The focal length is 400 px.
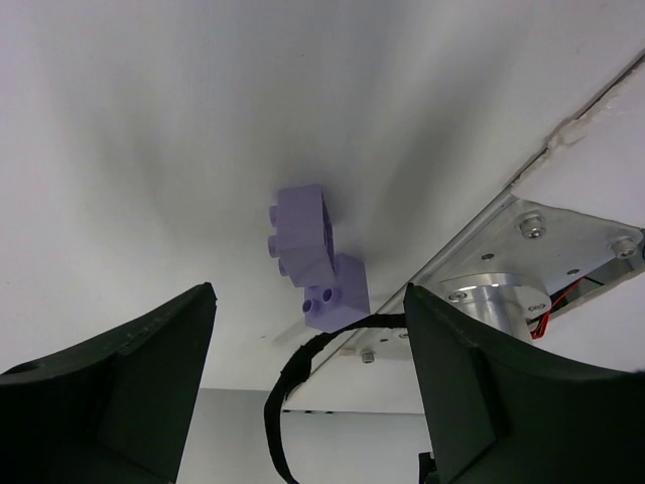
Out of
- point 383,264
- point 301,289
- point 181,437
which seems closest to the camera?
point 181,437

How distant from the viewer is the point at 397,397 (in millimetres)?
456

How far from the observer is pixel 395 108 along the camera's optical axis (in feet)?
0.454

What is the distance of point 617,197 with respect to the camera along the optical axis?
0.174 m

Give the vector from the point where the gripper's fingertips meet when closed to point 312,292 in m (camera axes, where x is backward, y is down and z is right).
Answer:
(-0.069, 0.009, -0.001)

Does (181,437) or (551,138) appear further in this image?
(551,138)

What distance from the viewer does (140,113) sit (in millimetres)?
135

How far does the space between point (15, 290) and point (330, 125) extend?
216 mm

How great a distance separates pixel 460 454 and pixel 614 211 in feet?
0.501

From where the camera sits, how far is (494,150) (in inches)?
6.20

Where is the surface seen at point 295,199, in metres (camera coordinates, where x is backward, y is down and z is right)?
(-0.167, -0.018, -0.013)

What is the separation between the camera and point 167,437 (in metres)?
0.104

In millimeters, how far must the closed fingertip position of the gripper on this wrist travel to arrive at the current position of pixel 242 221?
58

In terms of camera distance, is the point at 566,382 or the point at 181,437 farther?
the point at 181,437

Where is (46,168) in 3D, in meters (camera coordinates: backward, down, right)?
(-0.153, -0.029, -0.110)

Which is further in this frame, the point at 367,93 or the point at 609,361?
the point at 609,361

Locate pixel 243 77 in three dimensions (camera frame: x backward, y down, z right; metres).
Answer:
(-0.126, -0.053, -0.026)

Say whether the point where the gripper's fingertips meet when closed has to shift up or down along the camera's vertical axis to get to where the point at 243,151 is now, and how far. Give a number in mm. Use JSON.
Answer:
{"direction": "up", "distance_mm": 53}

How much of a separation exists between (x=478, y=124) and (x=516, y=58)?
0.086ft

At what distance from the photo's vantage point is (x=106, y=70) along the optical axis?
12.1 centimetres

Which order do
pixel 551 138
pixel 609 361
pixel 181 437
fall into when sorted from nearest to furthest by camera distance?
pixel 181 437
pixel 551 138
pixel 609 361

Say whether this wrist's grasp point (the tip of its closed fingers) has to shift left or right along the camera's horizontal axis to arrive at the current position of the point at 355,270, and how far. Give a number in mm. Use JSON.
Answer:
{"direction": "right", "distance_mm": 23}

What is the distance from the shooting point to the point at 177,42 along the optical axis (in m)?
0.115

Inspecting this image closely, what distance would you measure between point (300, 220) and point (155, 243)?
8.5 centimetres

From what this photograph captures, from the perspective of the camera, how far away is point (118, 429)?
7.9 cm

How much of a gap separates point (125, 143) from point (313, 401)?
38.7cm

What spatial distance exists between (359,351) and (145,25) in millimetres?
269
